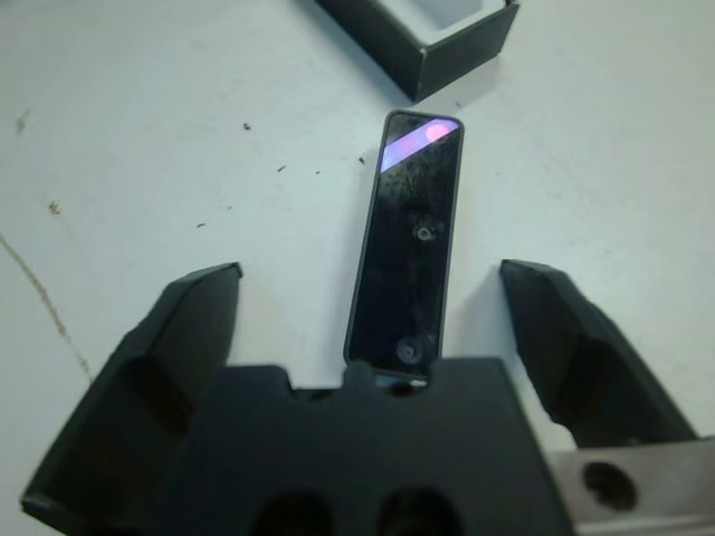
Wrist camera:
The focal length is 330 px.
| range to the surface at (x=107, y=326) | 110 mm |
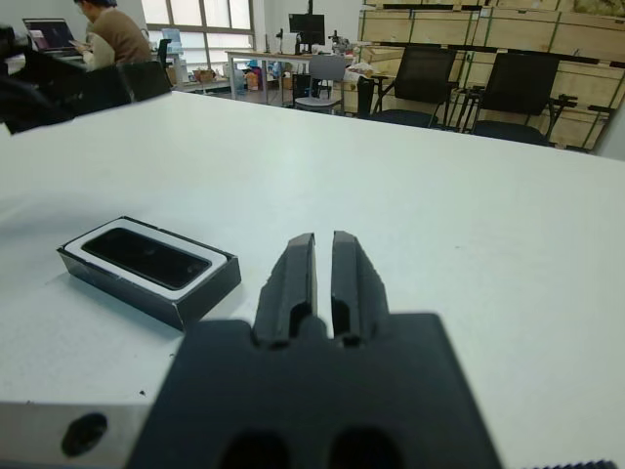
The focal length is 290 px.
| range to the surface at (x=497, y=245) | 255 mm |
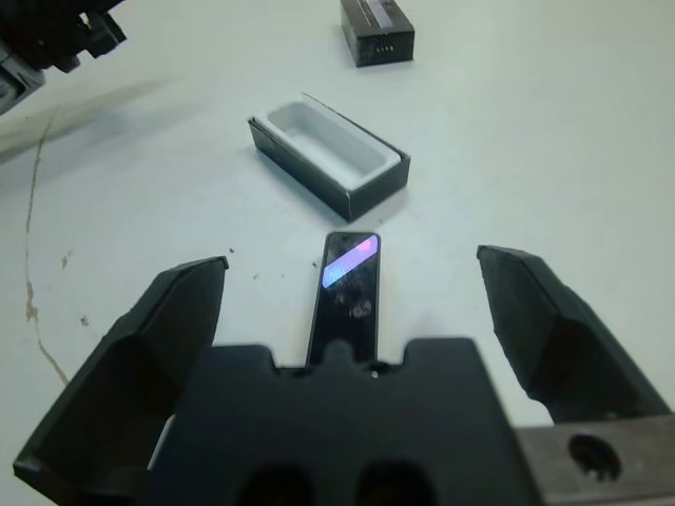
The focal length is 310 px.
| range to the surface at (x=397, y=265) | 166 mm |
